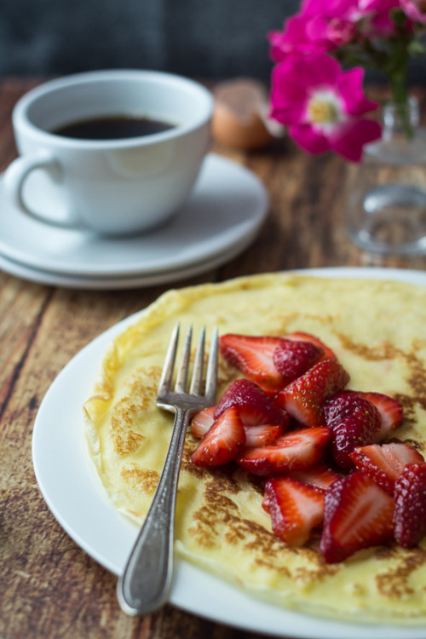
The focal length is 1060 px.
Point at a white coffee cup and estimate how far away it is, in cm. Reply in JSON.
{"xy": [109, 164], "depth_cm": 57.9}
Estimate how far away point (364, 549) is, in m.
0.414
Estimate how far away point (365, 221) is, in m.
0.634
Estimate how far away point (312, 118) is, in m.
0.588
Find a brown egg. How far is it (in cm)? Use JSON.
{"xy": [243, 115], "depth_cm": 73.2}
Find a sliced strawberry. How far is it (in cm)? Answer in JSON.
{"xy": [354, 517], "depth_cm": 41.3}
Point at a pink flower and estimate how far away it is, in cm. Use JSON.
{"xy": [323, 106], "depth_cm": 58.4}
